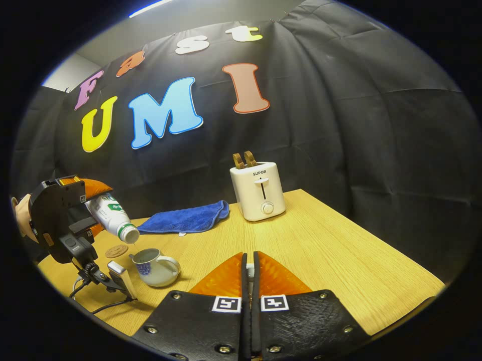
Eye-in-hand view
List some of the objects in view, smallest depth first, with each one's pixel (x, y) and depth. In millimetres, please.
white mug: [155, 269]; 187 mm
white toaster: [258, 191]; 412 mm
blue towel: [202, 218]; 466 mm
blue letter M: [177, 101]; 575 mm

